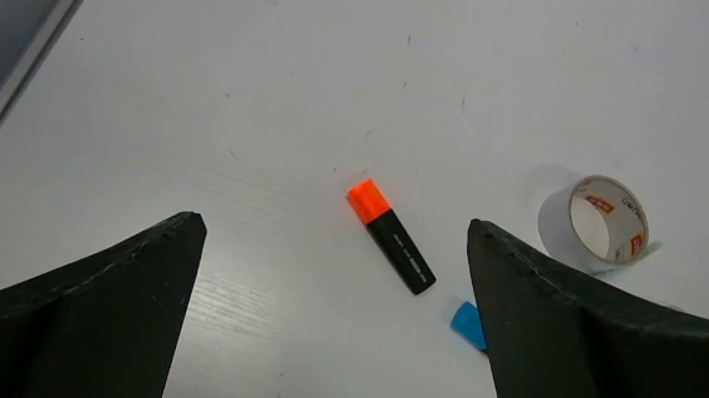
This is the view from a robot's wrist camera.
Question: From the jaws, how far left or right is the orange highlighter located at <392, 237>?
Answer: Right: 0.039 meters.

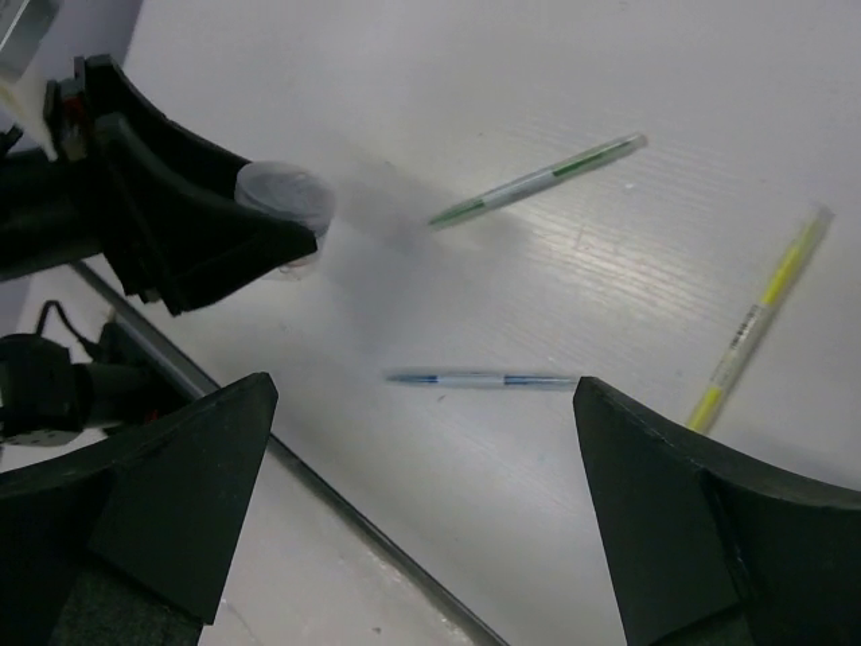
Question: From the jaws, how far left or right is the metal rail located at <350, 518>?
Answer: Left: 0.063 meters.

